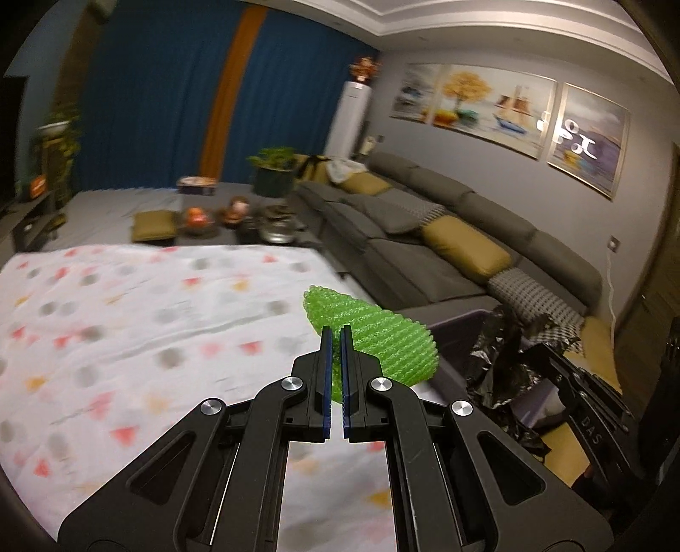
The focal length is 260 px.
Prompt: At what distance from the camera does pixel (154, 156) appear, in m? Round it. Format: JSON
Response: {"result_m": 2.18}

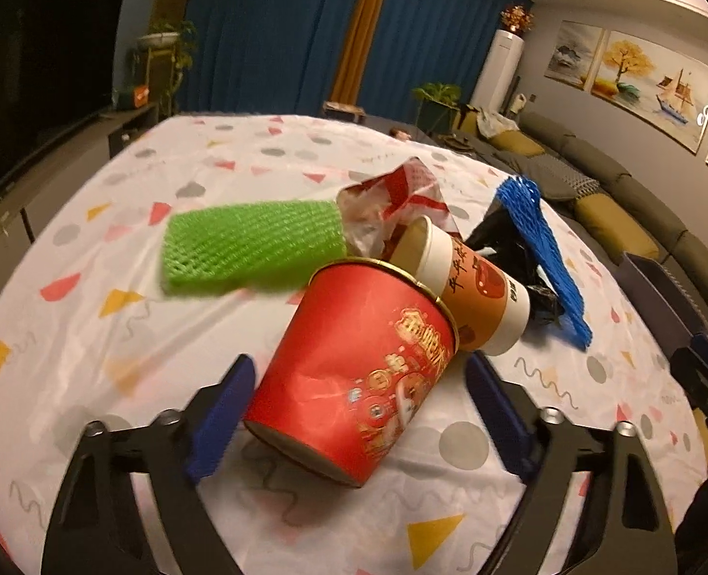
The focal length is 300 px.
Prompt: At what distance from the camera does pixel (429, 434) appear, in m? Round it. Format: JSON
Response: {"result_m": 0.14}

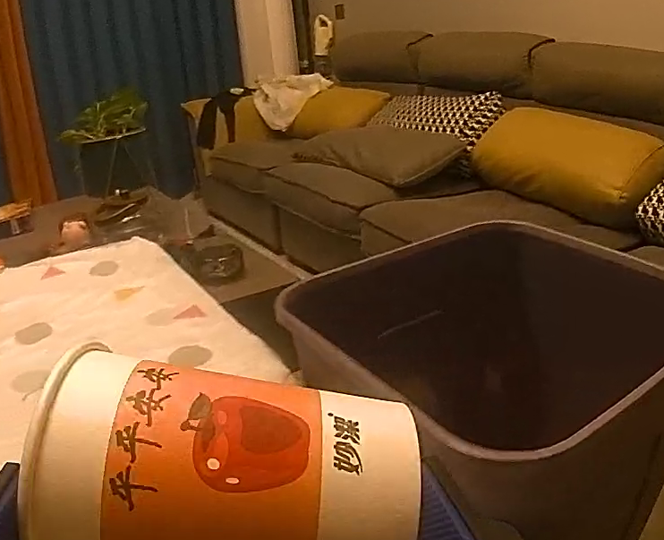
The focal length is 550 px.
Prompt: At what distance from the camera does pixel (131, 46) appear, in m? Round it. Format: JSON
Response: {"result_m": 3.01}

